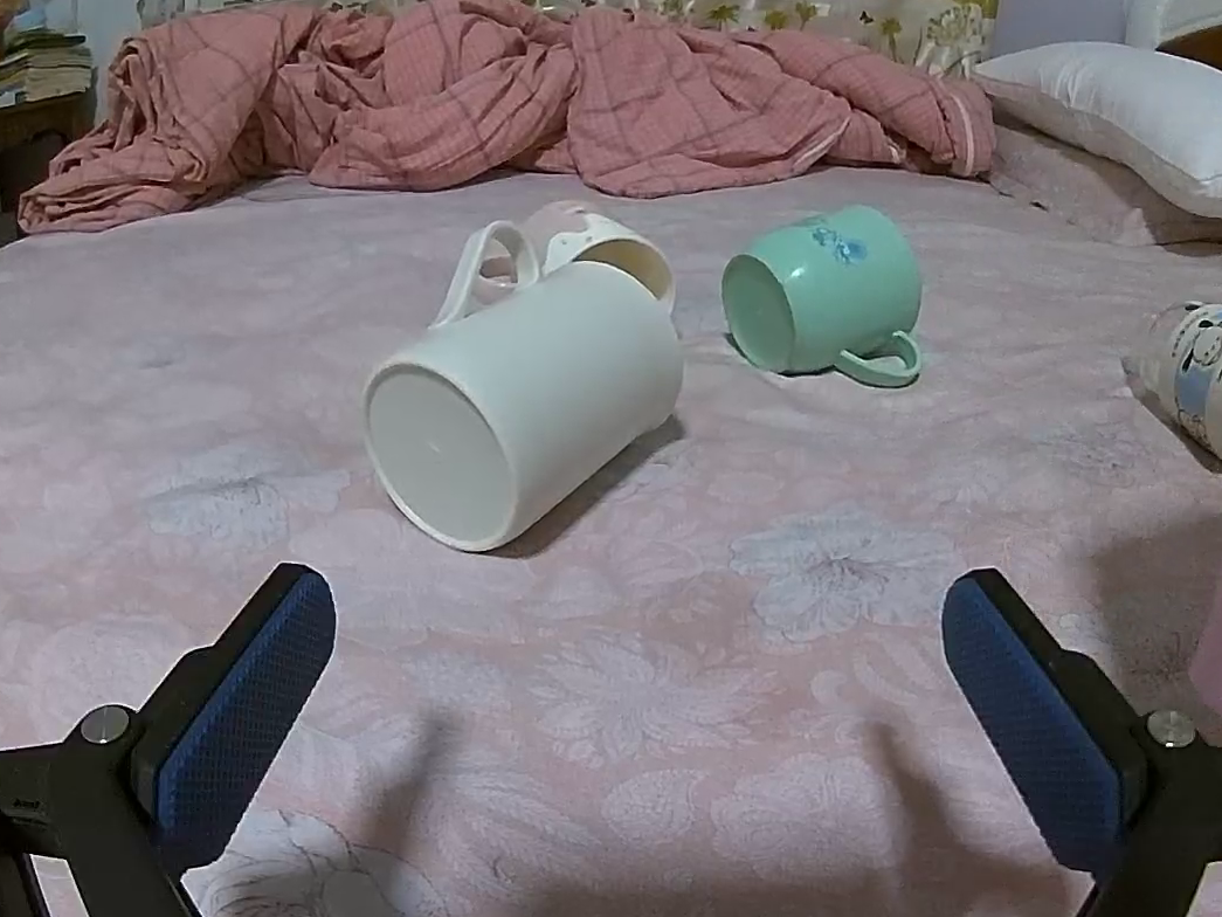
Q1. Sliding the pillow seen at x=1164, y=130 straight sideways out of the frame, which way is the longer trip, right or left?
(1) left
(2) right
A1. 1

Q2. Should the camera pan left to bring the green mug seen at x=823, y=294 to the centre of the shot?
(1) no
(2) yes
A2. 1

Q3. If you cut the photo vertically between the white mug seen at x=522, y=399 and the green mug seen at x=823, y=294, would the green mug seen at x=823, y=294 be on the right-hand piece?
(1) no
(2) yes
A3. 2

